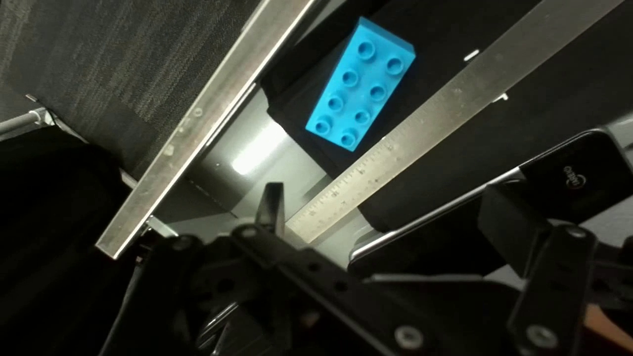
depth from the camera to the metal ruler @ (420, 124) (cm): 22
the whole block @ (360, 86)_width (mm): 34
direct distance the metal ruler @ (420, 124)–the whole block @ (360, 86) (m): 0.05
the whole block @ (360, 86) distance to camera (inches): 8
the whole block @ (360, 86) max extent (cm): 7
